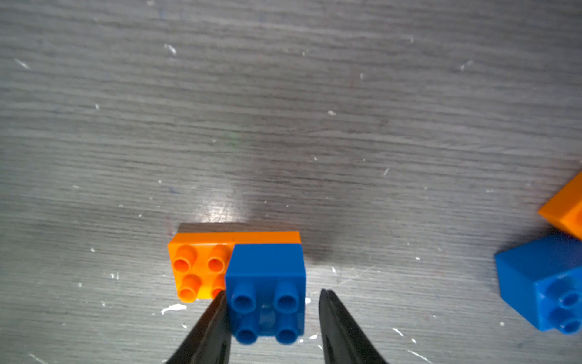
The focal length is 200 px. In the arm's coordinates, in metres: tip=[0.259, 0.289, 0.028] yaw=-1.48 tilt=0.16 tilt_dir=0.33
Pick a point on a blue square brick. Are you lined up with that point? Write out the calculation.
Blue square brick: pixel (267, 268)
Spot straight below the gripper: (285, 299)
Error right in the image ≈ -0.007 m
Error up in the image ≈ 0.022 m
Image right, in the arm's axes = (cos(yaw), sin(yaw)) = (cos(-1.48), sin(-1.48)) = (0.091, -0.996)
Image up, in the arm's axes = (-sin(yaw), cos(yaw)) = (0.996, 0.091)
Move = error right · image right + error up · image up = -0.007 · (0.091, -0.996) + 0.022 · (0.996, 0.091) = (0.021, 0.009) m
New position = tip + move = (0.259, 0.289) + (0.021, 0.009) = (0.280, 0.298) m
Length of the move = √(0.021² + 0.009²) = 0.023 m
Lined up (within 0.02 m)? 0.023 ≥ 0.02, so no
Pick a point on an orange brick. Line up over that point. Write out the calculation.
Orange brick: pixel (195, 264)
Spot straight below the gripper: (285, 299)
Error right in the image ≈ -0.044 m
Error up in the image ≈ 0.012 m
Image right, in the arm's axes = (cos(yaw), sin(yaw)) = (cos(-1.48), sin(-1.48)) = (0.091, -0.996)
Image up, in the arm's axes = (-sin(yaw), cos(yaw)) = (0.996, 0.091)
Move = error right · image right + error up · image up = -0.044 · (0.091, -0.996) + 0.012 · (0.996, 0.091) = (0.008, 0.045) m
New position = tip + move = (0.259, 0.289) + (0.008, 0.045) = (0.267, 0.334) m
Length of the move = √(0.008² + 0.045²) = 0.046 m
Lined up already (within 0.02 m)? 0.046 ≥ 0.02, so no
